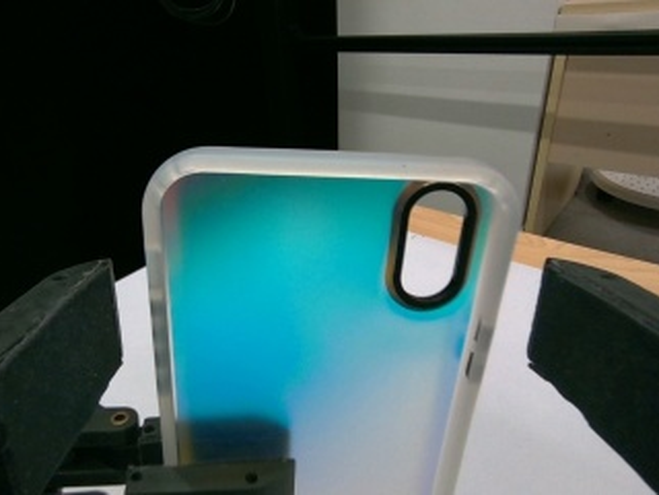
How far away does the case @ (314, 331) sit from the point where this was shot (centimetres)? Roughly 8.6 cm.
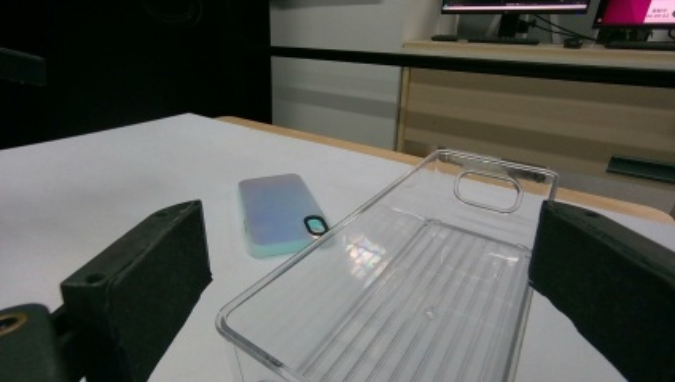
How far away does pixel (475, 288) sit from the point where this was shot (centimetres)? Roughly 25.1 cm.
